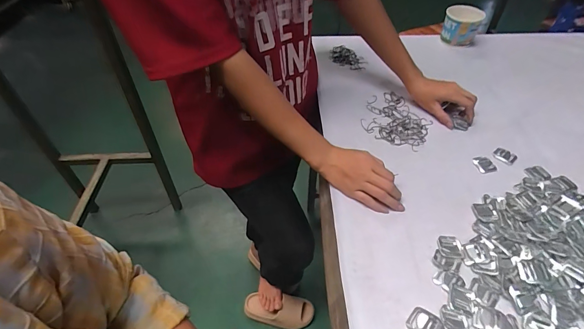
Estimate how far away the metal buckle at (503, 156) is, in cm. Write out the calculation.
Edge pixels: (494, 150), (515, 161)
Real size ≈ 4.1 cm
Size in the image = √((515 − 494)² + (161 − 150)²) = 24 px
Focal length ≈ 320 px
Depth = focal length × real size ÷ size in the image = 320 × 4.1 ÷ 24 = 54.7 cm
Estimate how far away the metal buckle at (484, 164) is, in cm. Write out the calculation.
Edge pixels: (472, 158), (497, 170)
Real size ≈ 4.7 cm
Size in the image = √((497 − 472)² + (170 − 158)²) = 28 px
Depth = focal length × real size ÷ size in the image = 320 × 4.7 ÷ 28 = 53.7 cm
